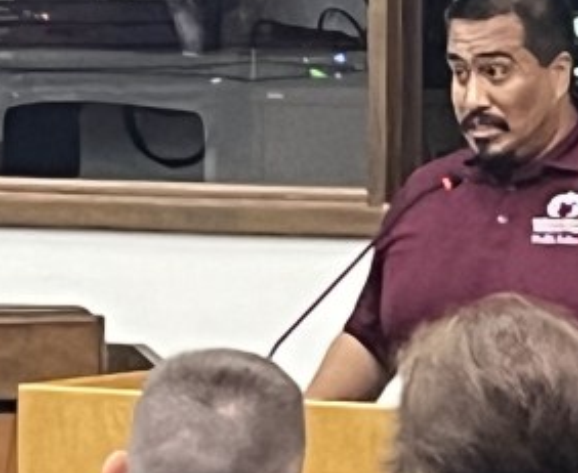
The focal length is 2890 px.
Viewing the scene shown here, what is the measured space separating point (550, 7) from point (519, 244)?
1.42ft

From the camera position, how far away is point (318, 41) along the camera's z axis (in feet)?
22.0

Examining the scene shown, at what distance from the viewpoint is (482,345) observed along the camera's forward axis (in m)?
2.67

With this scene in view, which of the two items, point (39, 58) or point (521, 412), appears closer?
point (521, 412)

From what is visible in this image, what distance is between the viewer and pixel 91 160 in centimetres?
684

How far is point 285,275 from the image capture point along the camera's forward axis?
21.0ft

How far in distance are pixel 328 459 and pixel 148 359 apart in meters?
0.92

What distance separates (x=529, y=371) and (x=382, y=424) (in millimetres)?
1449

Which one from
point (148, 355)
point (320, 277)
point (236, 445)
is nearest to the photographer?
point (236, 445)

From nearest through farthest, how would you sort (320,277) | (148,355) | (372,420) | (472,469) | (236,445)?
1. (472,469)
2. (236,445)
3. (372,420)
4. (148,355)
5. (320,277)

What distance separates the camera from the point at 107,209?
6.62 m

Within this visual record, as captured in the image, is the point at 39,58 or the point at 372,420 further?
the point at 39,58

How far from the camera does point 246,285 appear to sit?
643 cm

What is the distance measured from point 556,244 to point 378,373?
411 millimetres

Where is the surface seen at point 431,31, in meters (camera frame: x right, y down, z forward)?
(0.32, -0.46, 6.44)

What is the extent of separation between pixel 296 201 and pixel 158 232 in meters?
0.34

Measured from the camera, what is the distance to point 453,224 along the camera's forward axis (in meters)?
5.09

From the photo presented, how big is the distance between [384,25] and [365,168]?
0.33 meters

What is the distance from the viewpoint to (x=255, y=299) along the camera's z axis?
642cm

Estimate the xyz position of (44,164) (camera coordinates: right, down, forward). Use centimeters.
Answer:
(-58, -17, 686)

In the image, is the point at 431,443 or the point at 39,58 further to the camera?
the point at 39,58

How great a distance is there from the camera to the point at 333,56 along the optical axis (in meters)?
6.65

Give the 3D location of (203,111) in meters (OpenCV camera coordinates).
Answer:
(-0.20, -0.29, 6.81)
